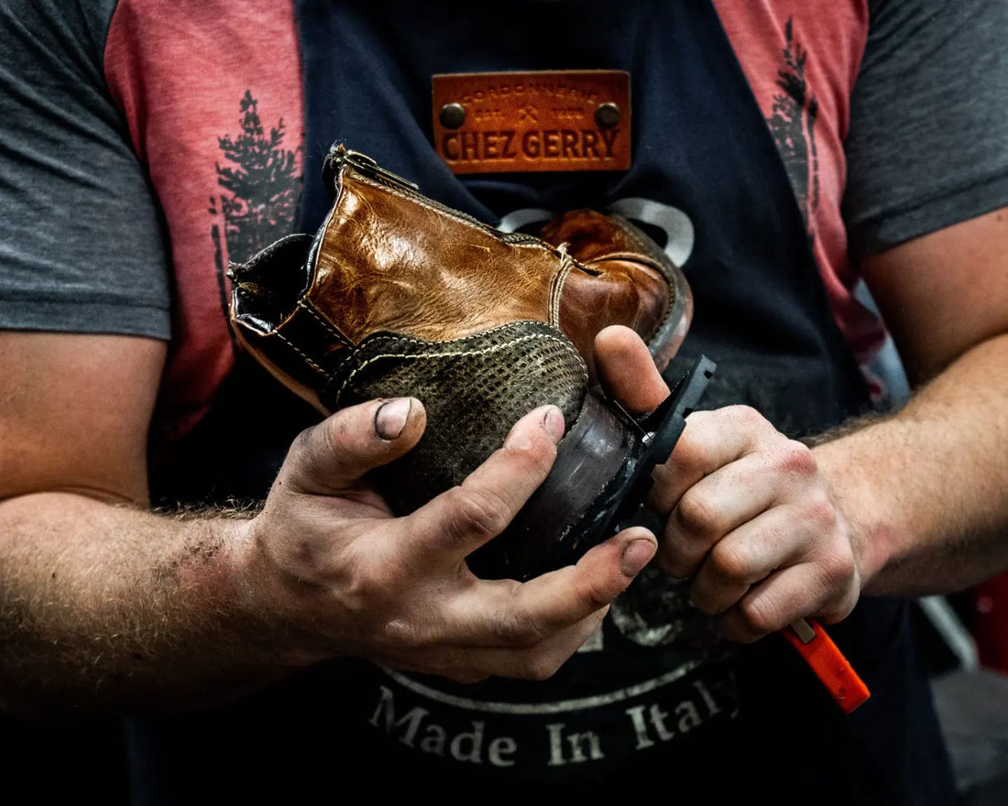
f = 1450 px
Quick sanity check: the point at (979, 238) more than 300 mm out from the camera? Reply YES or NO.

YES

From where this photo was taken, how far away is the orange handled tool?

602 mm

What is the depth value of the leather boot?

552 mm

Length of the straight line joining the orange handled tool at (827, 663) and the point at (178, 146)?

366 mm

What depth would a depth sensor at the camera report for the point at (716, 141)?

710 mm

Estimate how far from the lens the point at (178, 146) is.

658 mm

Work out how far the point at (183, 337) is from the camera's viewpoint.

684 mm

